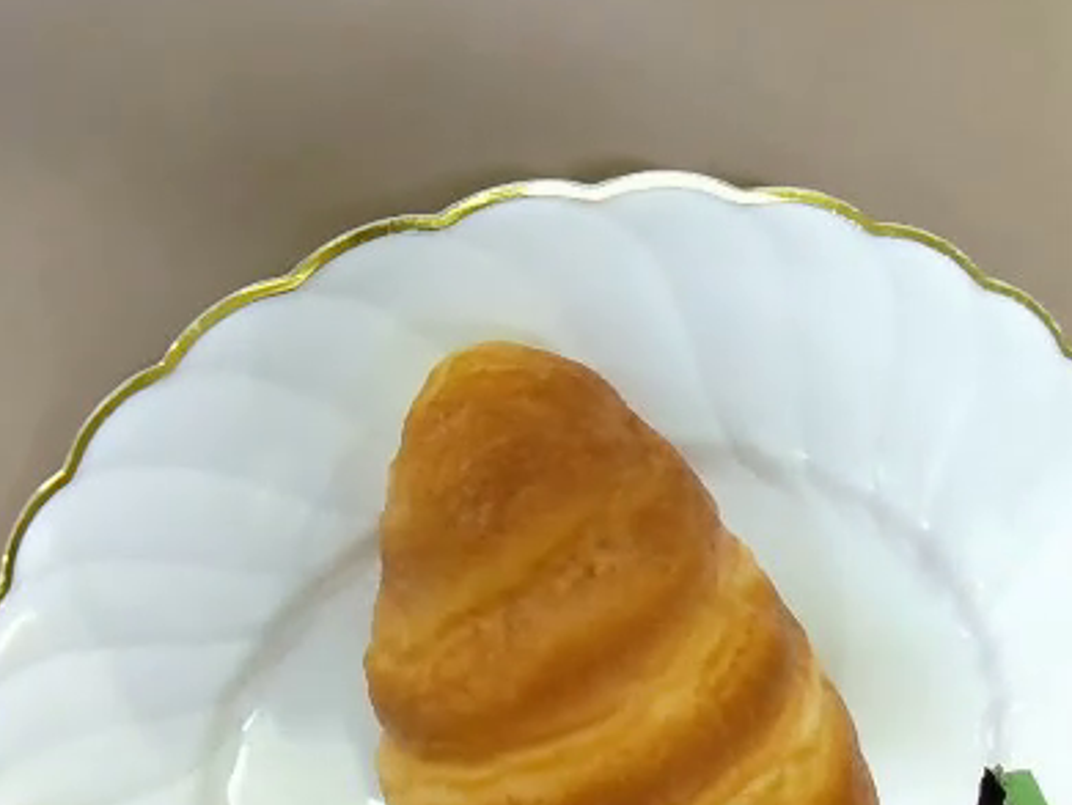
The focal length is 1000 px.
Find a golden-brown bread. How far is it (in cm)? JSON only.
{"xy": [633, 800], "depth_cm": 12.1}
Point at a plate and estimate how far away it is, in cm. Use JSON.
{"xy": [924, 465], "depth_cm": 15.2}
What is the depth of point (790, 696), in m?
0.13
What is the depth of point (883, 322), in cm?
13.9
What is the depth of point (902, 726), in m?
0.17
